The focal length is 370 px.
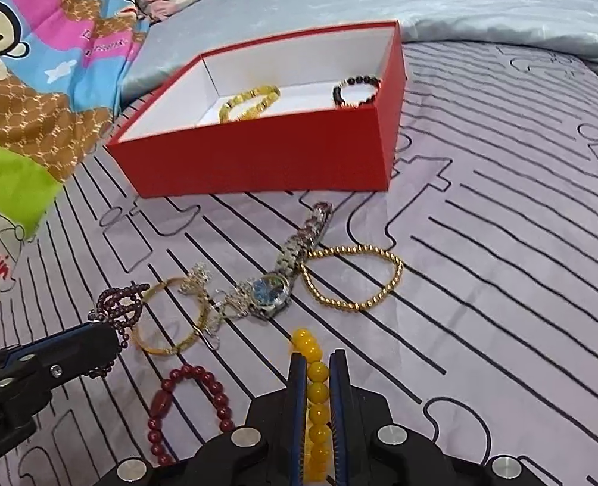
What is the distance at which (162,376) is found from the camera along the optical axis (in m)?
0.201

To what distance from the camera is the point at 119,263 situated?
278 mm

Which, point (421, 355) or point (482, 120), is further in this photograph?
point (482, 120)

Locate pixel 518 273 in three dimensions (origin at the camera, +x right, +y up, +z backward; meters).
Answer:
(0.121, -0.015, -0.178)

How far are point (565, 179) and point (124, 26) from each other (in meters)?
0.846

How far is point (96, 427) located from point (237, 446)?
0.184 meters

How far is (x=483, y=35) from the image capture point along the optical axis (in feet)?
1.193

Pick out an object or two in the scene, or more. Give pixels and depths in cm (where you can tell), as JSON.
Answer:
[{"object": "thin silver chain", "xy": [201, 279]}, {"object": "red bead bracelet", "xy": [192, 410]}, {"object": "yellow bead bracelet", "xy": [307, 343]}, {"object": "gold bead chain", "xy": [356, 276]}, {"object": "purple strand", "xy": [121, 304]}, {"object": "silver watch", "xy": [273, 291], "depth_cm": 21.3}]

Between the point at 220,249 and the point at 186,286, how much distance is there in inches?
1.36

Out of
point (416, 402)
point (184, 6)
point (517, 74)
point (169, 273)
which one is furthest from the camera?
point (184, 6)

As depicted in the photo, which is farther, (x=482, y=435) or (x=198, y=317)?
(x=198, y=317)

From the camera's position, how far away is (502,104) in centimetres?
27.8

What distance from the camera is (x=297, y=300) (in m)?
0.211

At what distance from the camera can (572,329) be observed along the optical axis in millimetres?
149

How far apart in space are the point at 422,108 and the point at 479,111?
0.051 metres

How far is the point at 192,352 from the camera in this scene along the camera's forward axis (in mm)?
207

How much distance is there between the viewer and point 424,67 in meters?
0.351

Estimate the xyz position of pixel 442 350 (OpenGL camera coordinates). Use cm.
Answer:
(7.1, -5.2, -16.7)
